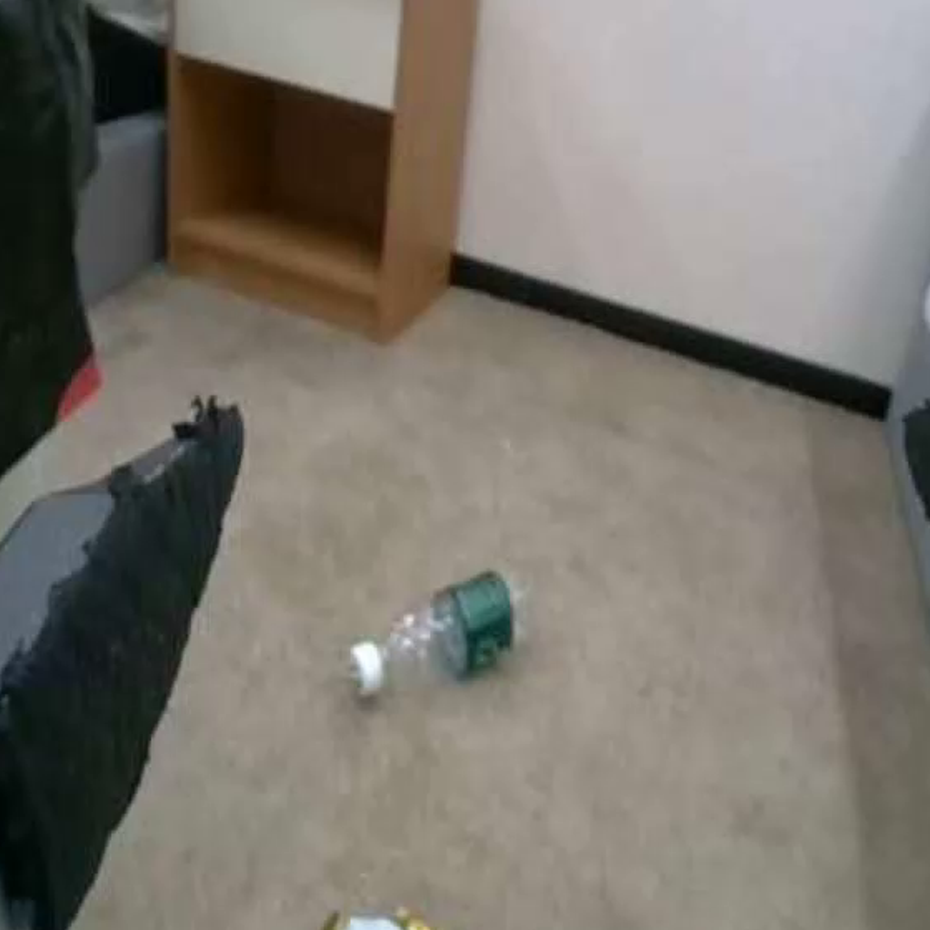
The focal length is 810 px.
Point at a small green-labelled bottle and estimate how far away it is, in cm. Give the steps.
Location: (474, 620)
Endpoints: (352, 678), (522, 605)
Apparent size = sqrt((522 - 352)^2 + (678 - 605)^2) = 185 px
Physical size ≈ 16.5 cm
Distance from the camera = focal length * physical size / apparent size = 810 * 16.5 / 185 = 72.2 cm
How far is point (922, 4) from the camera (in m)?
1.271
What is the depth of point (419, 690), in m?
0.726
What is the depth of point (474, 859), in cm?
60.3
